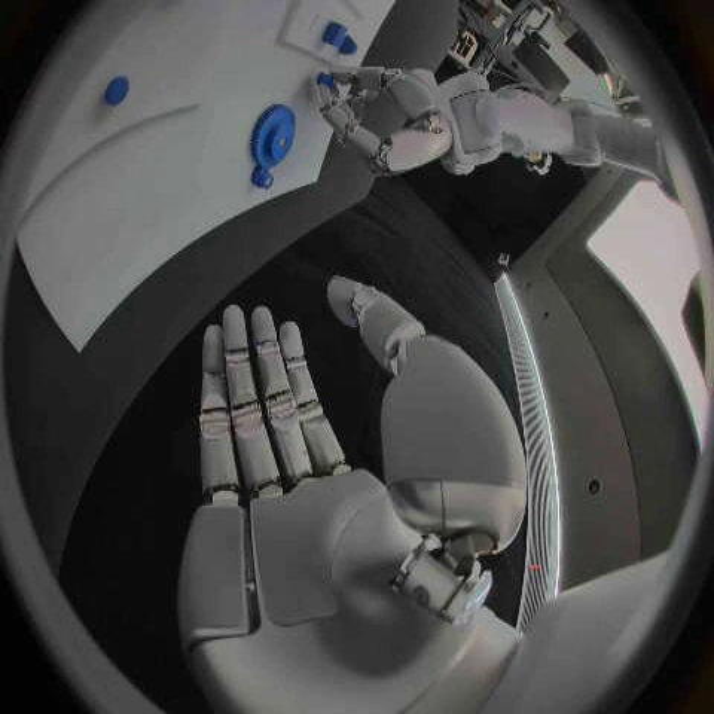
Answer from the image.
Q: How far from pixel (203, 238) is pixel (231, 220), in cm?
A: 4.4 cm
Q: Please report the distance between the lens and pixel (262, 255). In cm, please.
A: 30.9 cm
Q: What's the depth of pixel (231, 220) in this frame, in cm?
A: 19.7 cm
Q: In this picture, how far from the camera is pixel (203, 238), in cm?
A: 17.0 cm
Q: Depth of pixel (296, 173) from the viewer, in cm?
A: 24.5 cm
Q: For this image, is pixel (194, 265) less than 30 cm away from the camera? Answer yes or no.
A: Yes
